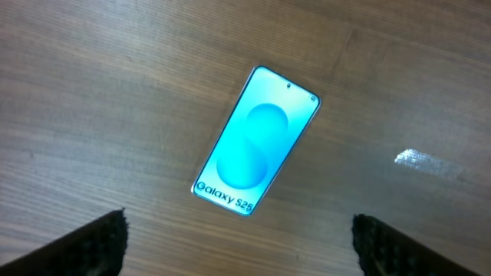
Please say if the phone located at <255, 140> is on the left or right of the tool.
Options: left | right
Answer: right
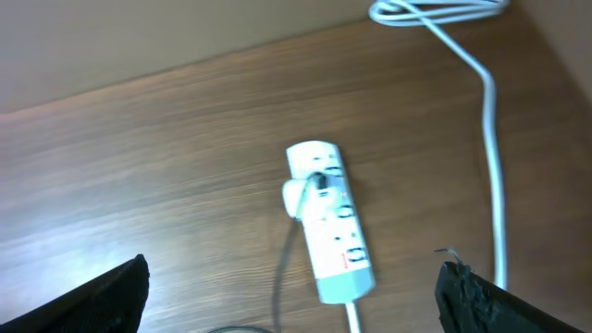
Please say if the socket located at <330, 222> is on the left or right of the tool.
Options: left | right
Answer: right
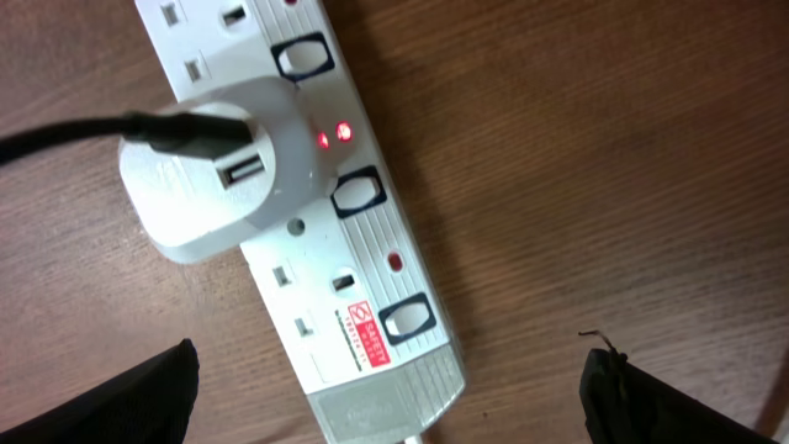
Please say if the socket located at <358, 222> is on the left or right of the tool.
Options: left | right
Answer: left
